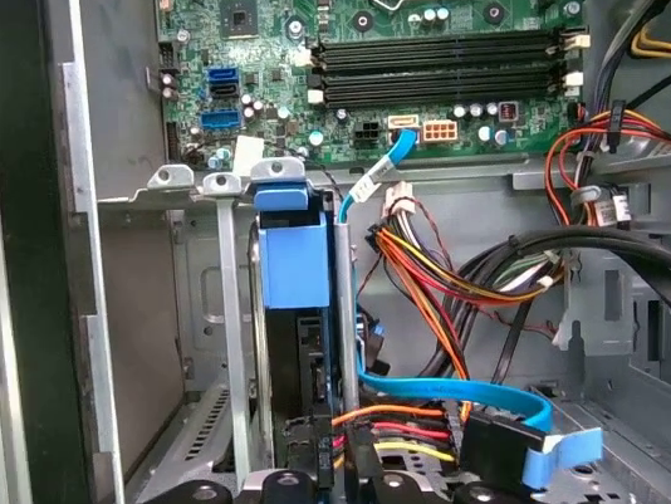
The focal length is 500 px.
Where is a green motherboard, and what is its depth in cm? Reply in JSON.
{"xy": [289, 49], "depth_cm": 29.4}
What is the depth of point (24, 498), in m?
0.155
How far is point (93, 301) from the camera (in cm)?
15.6
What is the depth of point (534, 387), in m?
0.319
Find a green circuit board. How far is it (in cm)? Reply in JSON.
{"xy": [196, 14], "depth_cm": 29.4}
